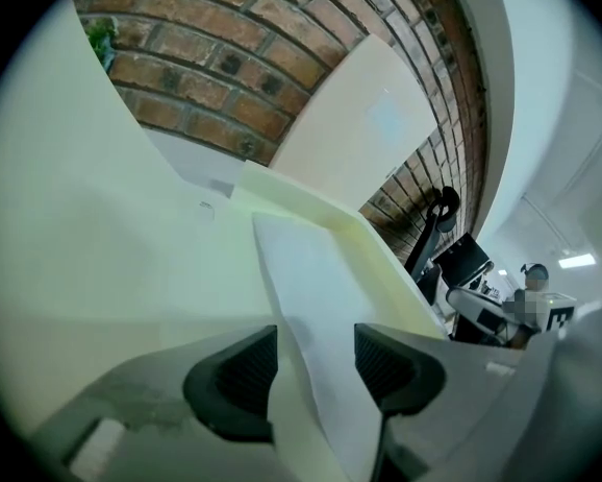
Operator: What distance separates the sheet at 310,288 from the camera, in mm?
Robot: 160
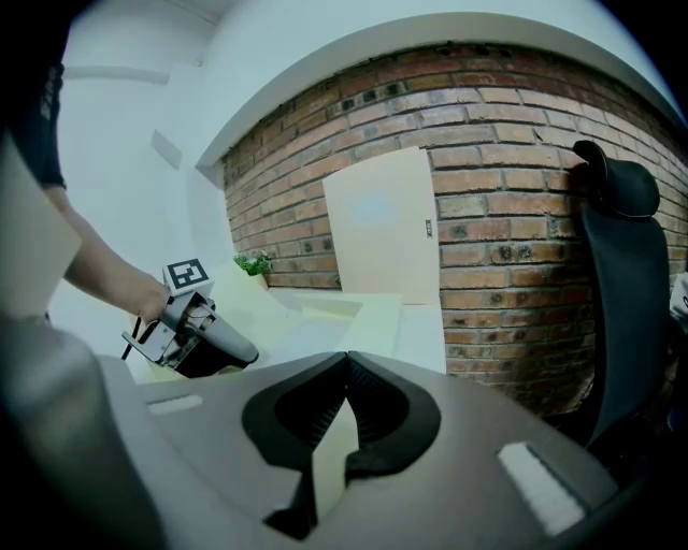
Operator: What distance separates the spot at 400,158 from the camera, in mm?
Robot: 266
